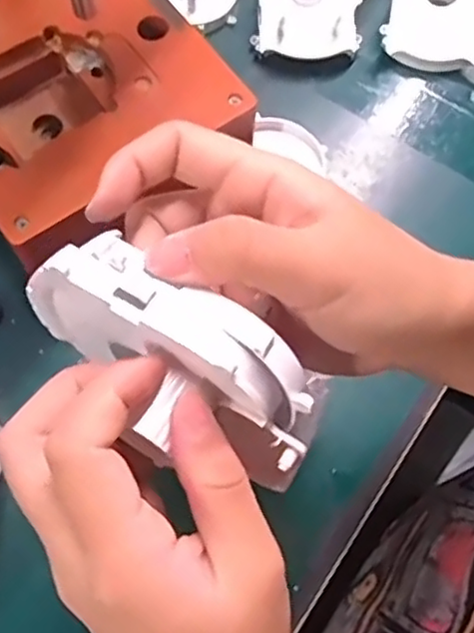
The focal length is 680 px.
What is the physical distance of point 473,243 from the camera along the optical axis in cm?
42.0

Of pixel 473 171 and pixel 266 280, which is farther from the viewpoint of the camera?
pixel 473 171

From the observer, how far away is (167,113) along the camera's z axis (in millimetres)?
361

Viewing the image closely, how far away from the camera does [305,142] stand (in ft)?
1.352

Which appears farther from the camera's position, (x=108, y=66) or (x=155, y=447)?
(x=108, y=66)

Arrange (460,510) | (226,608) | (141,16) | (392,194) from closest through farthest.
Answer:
(226,608) → (460,510) → (141,16) → (392,194)

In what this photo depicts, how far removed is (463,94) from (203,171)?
0.298 metres

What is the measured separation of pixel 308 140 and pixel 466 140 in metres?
0.111

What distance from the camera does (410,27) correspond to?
17.87 inches

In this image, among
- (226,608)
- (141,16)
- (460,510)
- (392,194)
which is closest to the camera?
(226,608)

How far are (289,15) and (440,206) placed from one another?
0.162 metres

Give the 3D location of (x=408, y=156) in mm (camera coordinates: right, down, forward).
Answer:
(110, -103, 435)

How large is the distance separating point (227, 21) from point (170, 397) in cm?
35.0

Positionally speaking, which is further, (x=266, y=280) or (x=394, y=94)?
(x=394, y=94)

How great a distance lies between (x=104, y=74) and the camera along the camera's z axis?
0.378 metres

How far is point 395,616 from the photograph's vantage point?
339 mm

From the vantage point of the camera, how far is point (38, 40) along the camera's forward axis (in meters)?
0.374

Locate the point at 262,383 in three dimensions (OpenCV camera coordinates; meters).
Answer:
(0.008, 0.020, 0.200)

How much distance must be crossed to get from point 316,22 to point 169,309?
0.323 meters

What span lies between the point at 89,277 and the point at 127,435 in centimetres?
4.8

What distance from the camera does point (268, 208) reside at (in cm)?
21.6

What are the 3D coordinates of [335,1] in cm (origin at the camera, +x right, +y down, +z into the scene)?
(6.6, -21.0, 44.7)

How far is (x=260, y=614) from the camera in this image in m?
0.191
